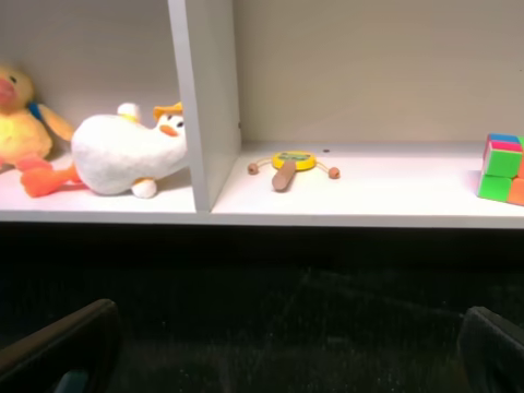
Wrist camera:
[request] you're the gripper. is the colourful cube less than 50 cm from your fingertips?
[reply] yes
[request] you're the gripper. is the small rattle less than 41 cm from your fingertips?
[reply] yes
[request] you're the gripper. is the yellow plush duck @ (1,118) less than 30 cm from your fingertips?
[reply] no
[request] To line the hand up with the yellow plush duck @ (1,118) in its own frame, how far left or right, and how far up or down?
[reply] left by 31.4 cm, down by 2.9 cm
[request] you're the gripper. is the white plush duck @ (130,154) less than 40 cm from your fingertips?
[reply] yes
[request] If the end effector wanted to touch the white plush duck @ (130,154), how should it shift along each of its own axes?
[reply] left by 15.7 cm, down by 4.8 cm, forward by 24.2 cm
